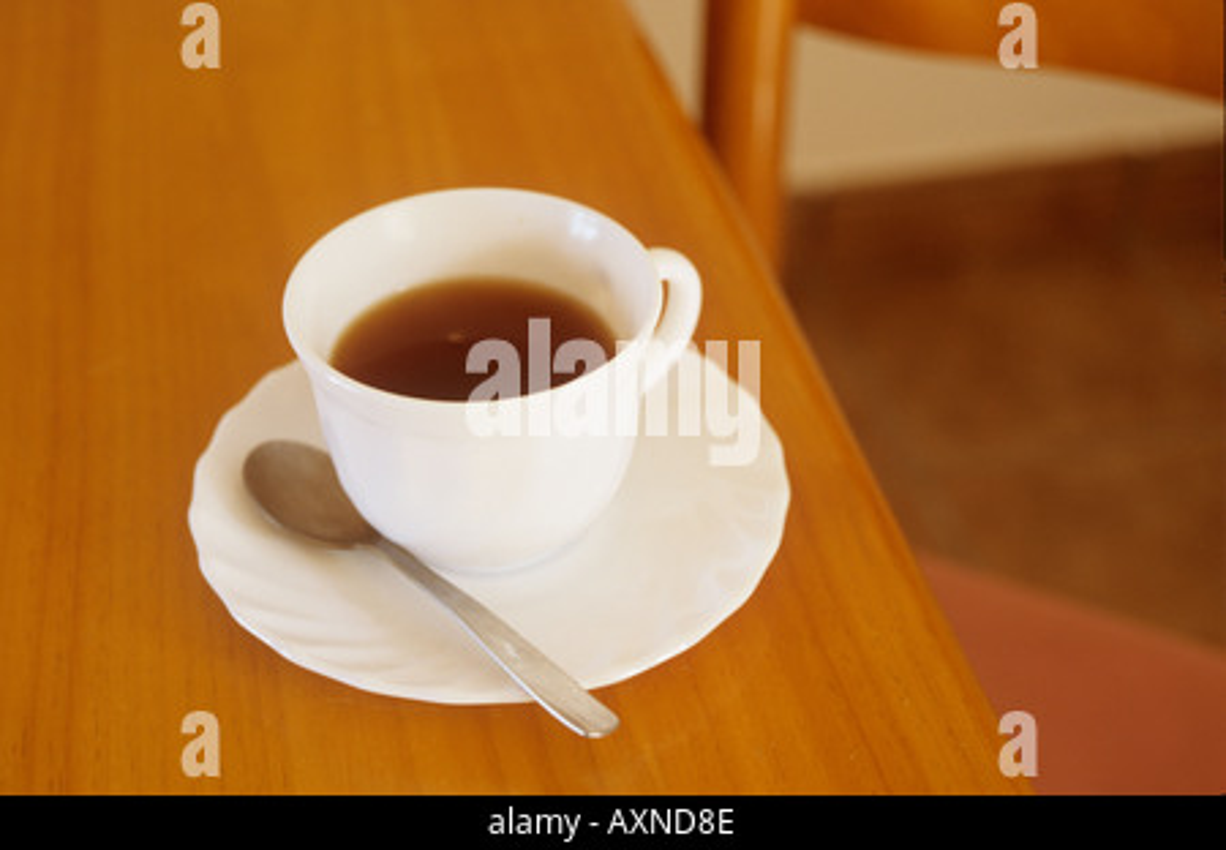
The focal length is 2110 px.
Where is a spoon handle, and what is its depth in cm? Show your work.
Location: (513, 652)
Edges: (380, 538), (606, 734)
Size in the image = √((606 − 380)² + (734 − 538)²) = 299 px
Actual size ≈ 6.5 cm
Depth = focal length × actual size ÷ size in the image = 2110 × 6.5 ÷ 299 = 45.9 cm
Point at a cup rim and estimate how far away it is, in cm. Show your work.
Location: (453, 401)
Edges: (281, 320), (660, 295)
Size in the image = √((660 − 281)² + (320 − 295)²) = 380 px
Actual size ≈ 8.3 cm
Depth = focal length × actual size ÷ size in the image = 2110 × 8.3 ÷ 380 = 46.1 cm
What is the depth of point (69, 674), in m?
0.48
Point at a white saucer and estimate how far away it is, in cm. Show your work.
Location: (559, 600)
Edges: (205, 573), (772, 557)
Size in the image = √((772 − 205)² + (573 − 557)²) = 567 px
Actual size ≈ 13.0 cm
Depth = focal length × actual size ÷ size in the image = 2110 × 13.0 ÷ 567 = 48.4 cm
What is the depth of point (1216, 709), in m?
0.65
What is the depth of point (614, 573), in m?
0.49
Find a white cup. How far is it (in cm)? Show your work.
Location: (442, 439)
Edges: (415, 548), (562, 200)
Size in the image = √((562 − 415)² + (548 − 200)²) = 378 px
Actual size ≈ 8.6 cm
Depth = focal length × actual size ÷ size in the image = 2110 × 8.6 ÷ 378 = 48.0 cm
